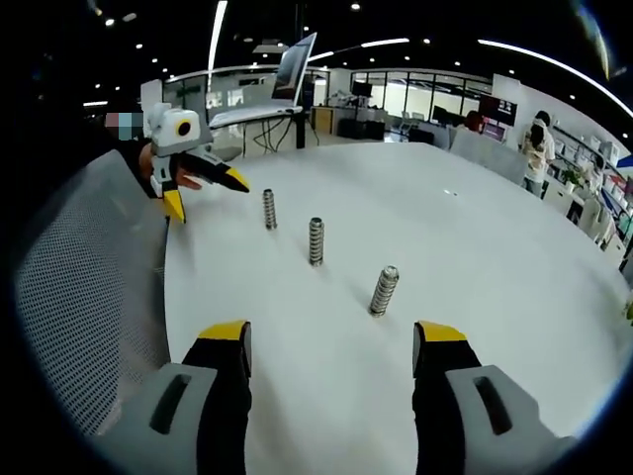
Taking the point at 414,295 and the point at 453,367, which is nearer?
the point at 453,367

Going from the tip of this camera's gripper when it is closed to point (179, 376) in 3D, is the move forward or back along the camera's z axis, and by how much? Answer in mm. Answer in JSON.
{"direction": "back", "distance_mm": 76}

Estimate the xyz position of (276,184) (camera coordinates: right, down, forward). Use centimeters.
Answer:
(-10.4, -10.8, 43.7)

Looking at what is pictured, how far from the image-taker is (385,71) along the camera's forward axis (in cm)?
432.7

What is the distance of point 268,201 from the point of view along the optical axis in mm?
272

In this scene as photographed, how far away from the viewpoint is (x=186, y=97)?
3605 mm

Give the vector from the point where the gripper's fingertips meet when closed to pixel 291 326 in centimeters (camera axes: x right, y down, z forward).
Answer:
(-3.5, 2.2, 5.3)

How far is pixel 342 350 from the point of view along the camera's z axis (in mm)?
160

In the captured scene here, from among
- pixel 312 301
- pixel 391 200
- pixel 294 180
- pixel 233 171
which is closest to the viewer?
pixel 312 301

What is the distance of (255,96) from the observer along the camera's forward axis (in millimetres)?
4329

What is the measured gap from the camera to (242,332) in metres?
0.088

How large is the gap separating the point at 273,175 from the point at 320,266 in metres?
0.322

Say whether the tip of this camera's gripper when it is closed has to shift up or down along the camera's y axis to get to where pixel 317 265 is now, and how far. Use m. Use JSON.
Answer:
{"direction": "up", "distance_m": 0.025}

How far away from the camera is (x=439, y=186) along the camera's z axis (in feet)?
1.601

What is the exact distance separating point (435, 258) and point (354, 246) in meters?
0.115

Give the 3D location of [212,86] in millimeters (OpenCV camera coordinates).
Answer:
(-2840, -3731, 3749)

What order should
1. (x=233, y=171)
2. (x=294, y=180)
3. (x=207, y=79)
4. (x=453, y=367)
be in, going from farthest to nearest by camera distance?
1. (x=207, y=79)
2. (x=294, y=180)
3. (x=233, y=171)
4. (x=453, y=367)

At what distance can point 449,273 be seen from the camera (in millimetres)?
235

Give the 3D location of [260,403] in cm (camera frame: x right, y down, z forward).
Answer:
(-4.9, 12.9, 11.7)

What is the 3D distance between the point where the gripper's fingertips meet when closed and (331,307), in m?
0.073

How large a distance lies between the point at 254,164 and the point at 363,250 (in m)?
0.441

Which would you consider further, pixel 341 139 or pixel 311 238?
pixel 341 139

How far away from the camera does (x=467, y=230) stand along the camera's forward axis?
32.3 cm

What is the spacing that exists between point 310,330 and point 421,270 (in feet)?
0.507

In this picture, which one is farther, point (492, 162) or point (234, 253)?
point (492, 162)

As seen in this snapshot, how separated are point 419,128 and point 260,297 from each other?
5163 millimetres

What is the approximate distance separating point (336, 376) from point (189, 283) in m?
0.191
